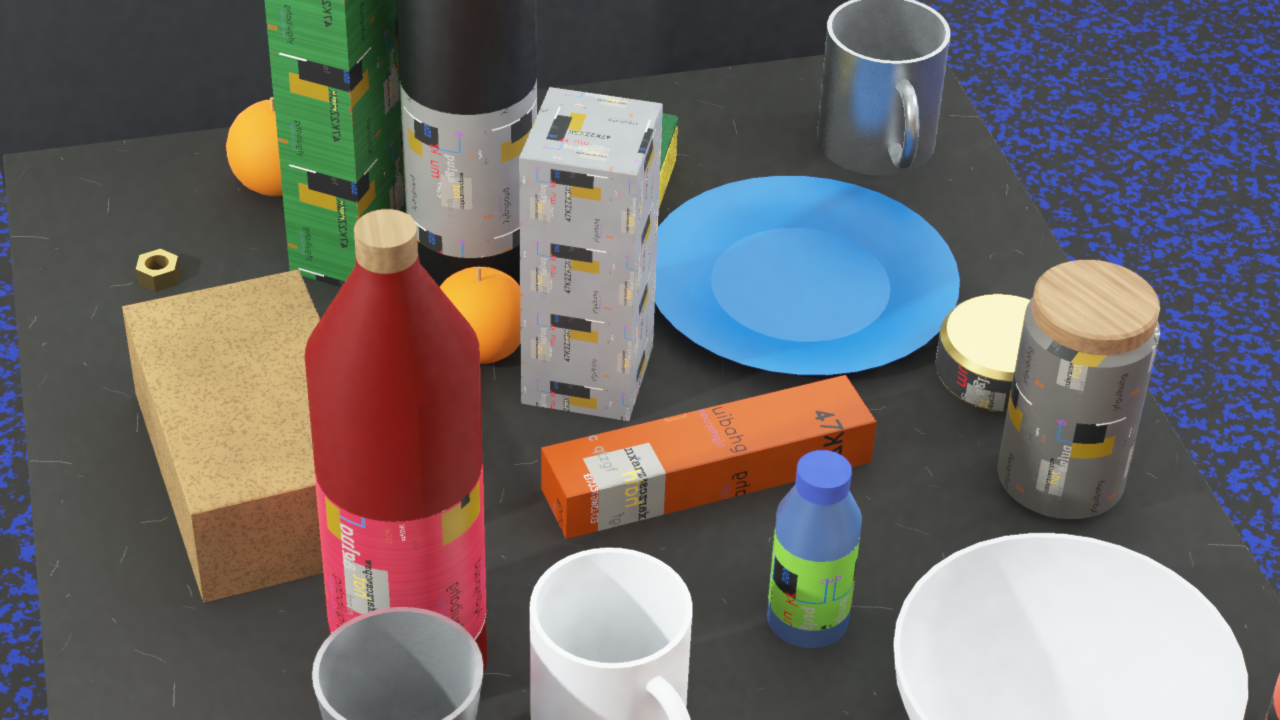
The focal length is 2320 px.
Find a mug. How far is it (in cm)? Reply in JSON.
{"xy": [882, 95], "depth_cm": 163.5}
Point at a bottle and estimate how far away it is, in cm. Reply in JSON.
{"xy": [398, 438], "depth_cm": 115.0}
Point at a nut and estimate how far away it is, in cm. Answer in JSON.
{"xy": [157, 270], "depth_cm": 155.7}
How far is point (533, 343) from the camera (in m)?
1.45
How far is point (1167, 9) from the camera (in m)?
3.33
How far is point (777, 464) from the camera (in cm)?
142.3
